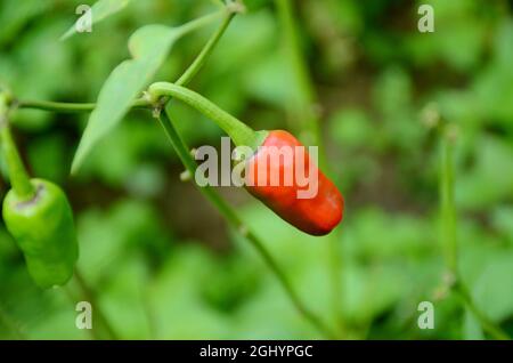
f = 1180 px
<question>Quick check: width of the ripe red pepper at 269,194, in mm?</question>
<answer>16 millimeters</answer>
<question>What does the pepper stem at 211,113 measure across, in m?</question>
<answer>0.003 meters</answer>
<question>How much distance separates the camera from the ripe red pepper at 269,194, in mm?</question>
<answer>273 millimeters</answer>
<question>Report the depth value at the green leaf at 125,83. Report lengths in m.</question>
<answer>0.247 meters</answer>
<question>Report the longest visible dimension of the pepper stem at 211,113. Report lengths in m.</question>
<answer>0.028 meters</answer>
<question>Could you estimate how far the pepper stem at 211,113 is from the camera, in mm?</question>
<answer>267 millimeters</answer>
